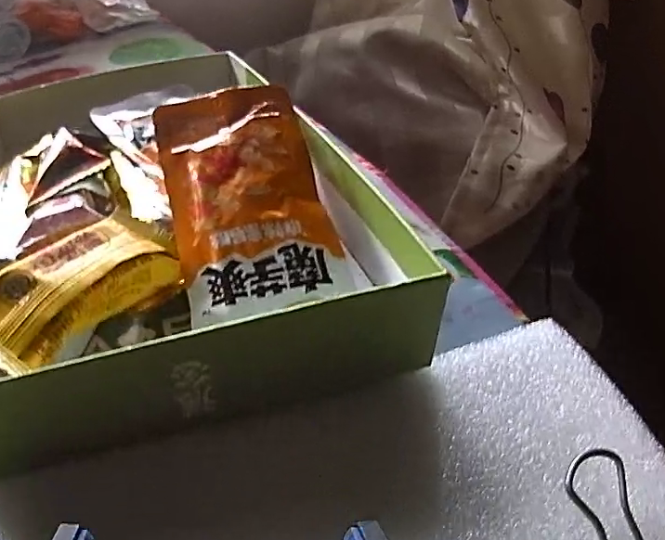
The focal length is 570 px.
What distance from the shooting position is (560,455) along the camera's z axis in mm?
149

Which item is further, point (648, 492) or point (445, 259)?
point (445, 259)

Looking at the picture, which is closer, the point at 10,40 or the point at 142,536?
the point at 142,536

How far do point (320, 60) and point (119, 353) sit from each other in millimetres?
594

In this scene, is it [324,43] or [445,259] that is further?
[324,43]

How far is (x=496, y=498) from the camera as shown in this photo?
13.8 cm

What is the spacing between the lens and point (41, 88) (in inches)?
11.54

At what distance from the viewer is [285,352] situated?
0.480 ft

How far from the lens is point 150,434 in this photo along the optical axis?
0.145m

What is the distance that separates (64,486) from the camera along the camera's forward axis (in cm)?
13.0

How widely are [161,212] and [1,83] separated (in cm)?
35.7

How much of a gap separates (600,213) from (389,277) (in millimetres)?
694

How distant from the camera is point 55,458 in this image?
13.6 centimetres

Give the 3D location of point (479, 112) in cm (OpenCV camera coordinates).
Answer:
(16.9, -18.0, 61.8)

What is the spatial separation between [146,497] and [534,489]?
104 mm

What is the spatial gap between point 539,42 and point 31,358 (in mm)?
593

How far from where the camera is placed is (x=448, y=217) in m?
0.590

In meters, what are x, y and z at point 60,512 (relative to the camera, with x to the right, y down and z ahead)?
(-0.068, 0.061, 0.123)

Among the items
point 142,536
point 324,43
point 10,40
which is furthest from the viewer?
point 324,43

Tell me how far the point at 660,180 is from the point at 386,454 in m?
0.733

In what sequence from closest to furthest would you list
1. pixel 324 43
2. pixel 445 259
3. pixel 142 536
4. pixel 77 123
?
pixel 142 536 < pixel 445 259 < pixel 77 123 < pixel 324 43

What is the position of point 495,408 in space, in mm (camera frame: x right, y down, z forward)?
(49, 39, 161)

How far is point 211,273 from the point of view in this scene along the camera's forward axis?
0.177 m
